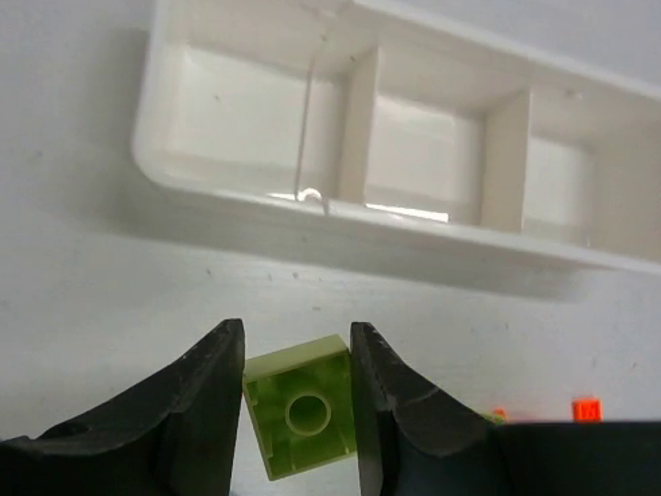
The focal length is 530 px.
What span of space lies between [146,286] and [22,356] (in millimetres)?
60

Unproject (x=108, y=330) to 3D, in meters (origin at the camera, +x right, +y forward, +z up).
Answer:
(-0.102, 0.238, -0.038)

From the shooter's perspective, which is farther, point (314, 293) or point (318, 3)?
point (314, 293)

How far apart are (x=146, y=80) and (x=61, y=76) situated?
0.07 meters

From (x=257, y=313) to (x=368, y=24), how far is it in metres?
0.14

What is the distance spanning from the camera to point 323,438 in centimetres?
15.0

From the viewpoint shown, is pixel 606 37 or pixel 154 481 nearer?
pixel 154 481

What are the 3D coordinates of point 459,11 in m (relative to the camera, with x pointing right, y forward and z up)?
(0.077, 0.320, 0.140)

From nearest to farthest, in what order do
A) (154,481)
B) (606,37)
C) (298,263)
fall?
(154,481), (298,263), (606,37)

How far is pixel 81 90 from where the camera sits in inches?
9.73

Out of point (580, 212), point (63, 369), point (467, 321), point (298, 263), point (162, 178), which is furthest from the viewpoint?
point (580, 212)

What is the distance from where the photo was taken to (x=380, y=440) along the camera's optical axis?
91 millimetres

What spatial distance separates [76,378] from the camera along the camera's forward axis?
0.760ft

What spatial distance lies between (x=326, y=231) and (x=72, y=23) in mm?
156

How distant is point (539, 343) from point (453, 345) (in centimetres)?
5.9

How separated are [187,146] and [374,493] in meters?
0.20

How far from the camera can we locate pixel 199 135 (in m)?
0.26

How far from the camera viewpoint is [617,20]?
360 mm

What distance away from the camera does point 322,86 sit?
0.28 meters

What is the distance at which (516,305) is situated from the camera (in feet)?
1.01

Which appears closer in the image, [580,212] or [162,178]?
[162,178]

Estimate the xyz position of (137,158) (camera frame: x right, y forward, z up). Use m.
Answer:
(-0.071, 0.194, 0.033)

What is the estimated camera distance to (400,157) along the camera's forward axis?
0.29m
